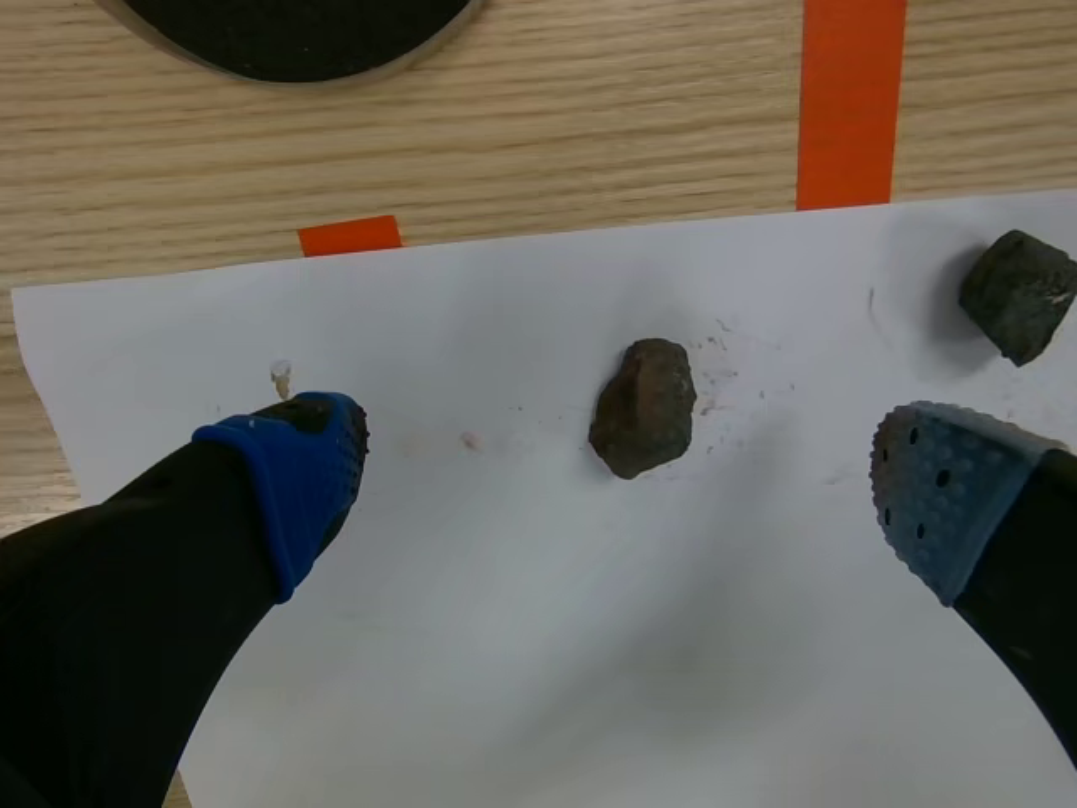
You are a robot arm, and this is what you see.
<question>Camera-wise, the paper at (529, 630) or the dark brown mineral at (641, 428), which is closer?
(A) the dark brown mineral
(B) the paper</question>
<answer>(A) the dark brown mineral</answer>
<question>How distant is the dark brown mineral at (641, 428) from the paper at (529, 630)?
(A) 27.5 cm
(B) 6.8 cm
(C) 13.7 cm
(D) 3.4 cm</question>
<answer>(B) 6.8 cm</answer>
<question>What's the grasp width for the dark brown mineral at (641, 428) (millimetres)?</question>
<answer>21 mm</answer>
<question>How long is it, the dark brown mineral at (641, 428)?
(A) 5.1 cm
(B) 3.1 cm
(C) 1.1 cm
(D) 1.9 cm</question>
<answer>(B) 3.1 cm</answer>
